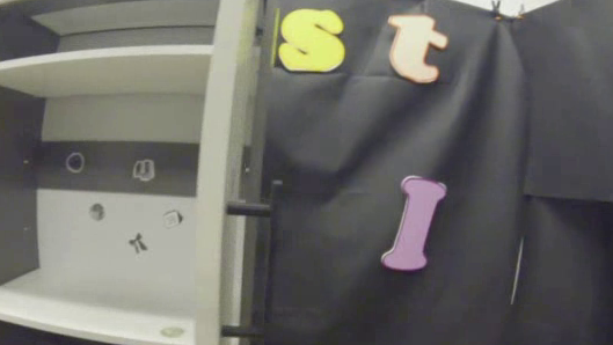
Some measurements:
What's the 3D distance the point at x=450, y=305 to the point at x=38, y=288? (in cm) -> 105.7
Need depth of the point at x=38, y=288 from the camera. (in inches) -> 21.2
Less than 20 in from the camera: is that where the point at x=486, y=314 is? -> no
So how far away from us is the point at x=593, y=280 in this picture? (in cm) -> 69.8
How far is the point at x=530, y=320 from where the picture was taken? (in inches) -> 34.2
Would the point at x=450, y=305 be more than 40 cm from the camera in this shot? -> yes
